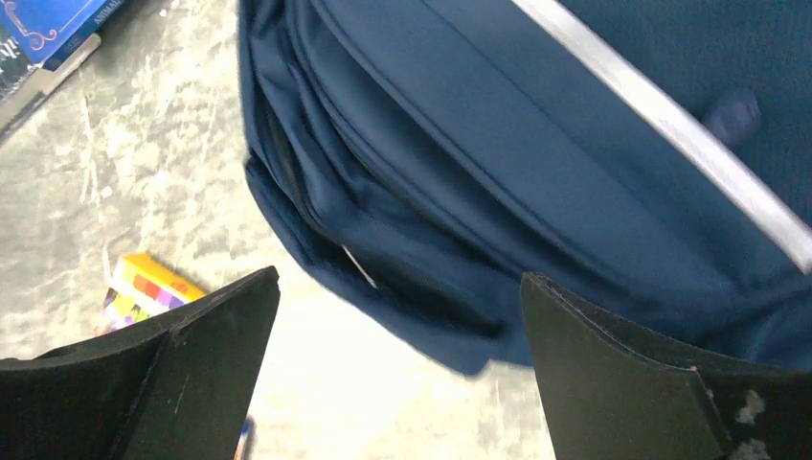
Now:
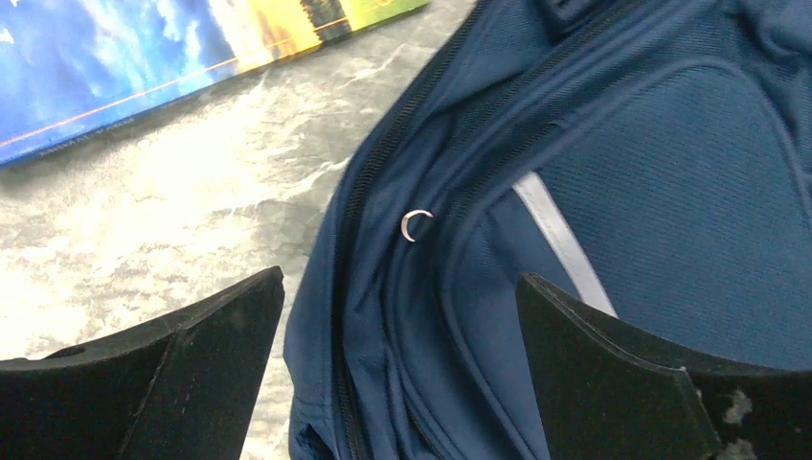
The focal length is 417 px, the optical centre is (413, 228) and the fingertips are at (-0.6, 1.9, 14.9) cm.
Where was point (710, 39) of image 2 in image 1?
out of view
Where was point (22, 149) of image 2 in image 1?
[83, 19]
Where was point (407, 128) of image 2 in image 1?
out of view
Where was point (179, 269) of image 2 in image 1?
[200, 99]
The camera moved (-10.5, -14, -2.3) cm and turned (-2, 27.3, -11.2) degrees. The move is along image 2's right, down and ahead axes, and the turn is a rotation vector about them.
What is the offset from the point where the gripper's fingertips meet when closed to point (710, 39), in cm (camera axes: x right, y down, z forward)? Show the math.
Same point in image 1: out of view, so can't triangulate
Estimated depth ≈ 15.3 cm
Right of the camera = (x - centre x) * depth / focal length = (710 - 413) * 15.3 / 417 = 10.9 cm
Down from the camera = (y - centre y) * depth / focal length = (39 - 228) * 15.3 / 417 = -6.9 cm
Offset = (right, down, depth) - fingertips = (10.9, -6.9, 15.3) - (-0.6, 1.9, 14.9) = (11.5, -8.8, 0.4) cm
Between the fingers? no
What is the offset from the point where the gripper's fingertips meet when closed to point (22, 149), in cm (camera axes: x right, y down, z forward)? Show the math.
Same point in image 1: (83, 19)
Lens distortion: small
With the camera's turn undone = (83, 19) rotated by (2, -27.3, 11.2) degrees = (-406, -331)
Shift in y = -331 - 149 = -480 px
Pixels from centre = -331 - 228 = -559 px
Depth = (focal length * move down - pixels from centre * move ahead) / shift = (417 * (-14) - (-559) * (-2.3)) / (-480) = (-5838 - 1285.7) / (-480) = -7123.7 / (-480) = 14.8 cm
Right of the camera ≈ -14.1 cm
Down from the camera ≈ -2.8 cm
Offset = (right, down, depth) - fingertips = (-14.1, -2.8, 14.8) - (-0.6, 1.9, 14.9) = (-13.5, -4.7, -0.1) cm
Between the fingers? no
